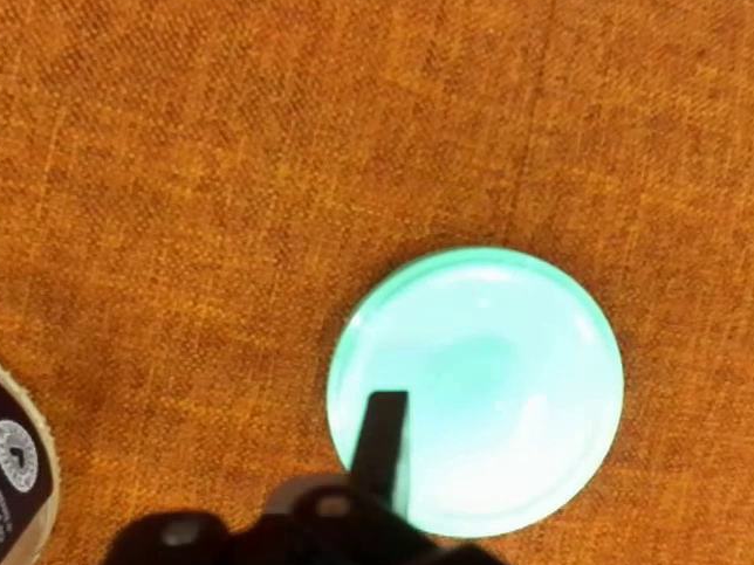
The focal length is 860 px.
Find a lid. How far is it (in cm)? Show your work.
Position in the image: (477, 332)
Opposite edges: (369, 293), (585, 481)
Apparent size = √((585 − 369)² + (481 − 293)²) = 286 px
Real size ≈ 8.5 cm
Distance from the camera = focal length × real size / apparent size = 860 × 8.5 / 286 = 25.6 cm
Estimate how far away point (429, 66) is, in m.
0.239
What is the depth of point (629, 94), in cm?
25.0
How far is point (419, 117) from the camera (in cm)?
23.9
